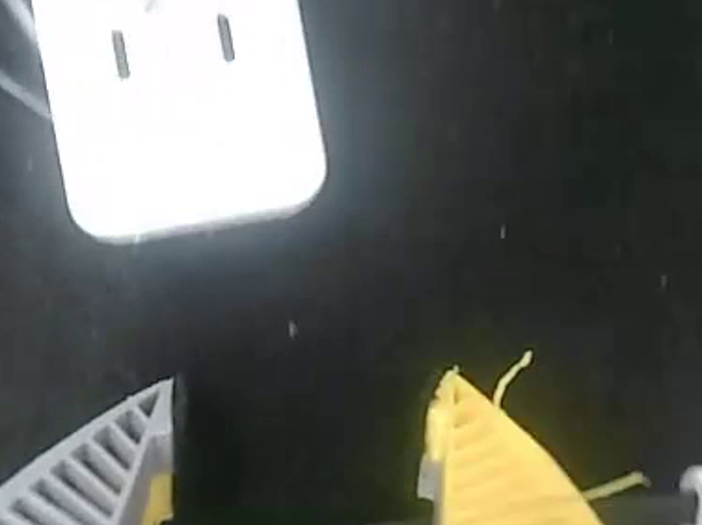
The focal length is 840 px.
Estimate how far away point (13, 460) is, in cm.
12.2
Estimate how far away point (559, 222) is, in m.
0.12
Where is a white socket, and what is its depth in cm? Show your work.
Location: (170, 38)
Endpoints: (40, 53), (299, 7)
Size in the image = √((299 - 40)² + (53 - 7)²) = 263 px
Real size ≈ 3.0 cm
Depth = focal length × real size / size in the image = 840 × 3.0 / 263 = 9.6 cm
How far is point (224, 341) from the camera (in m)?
0.12
